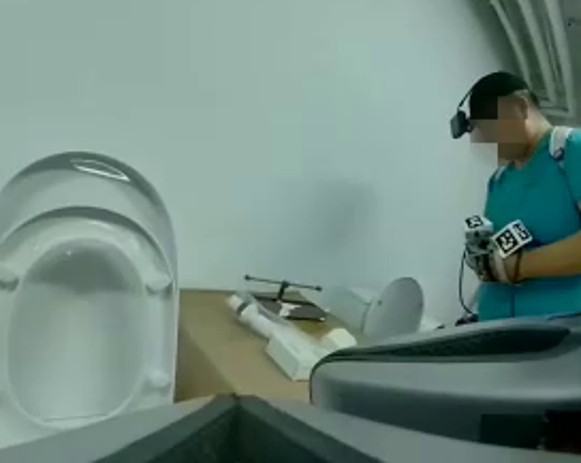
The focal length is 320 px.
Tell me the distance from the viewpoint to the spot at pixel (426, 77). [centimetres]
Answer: 154.6 centimetres.
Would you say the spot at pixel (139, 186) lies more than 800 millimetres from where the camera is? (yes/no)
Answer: No.
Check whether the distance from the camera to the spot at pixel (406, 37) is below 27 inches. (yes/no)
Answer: No.
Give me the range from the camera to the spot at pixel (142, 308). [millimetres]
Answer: 510 millimetres.
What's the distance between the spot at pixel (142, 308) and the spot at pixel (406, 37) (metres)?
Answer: 1.582 metres.
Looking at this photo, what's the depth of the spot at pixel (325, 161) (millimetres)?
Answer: 1167 millimetres.
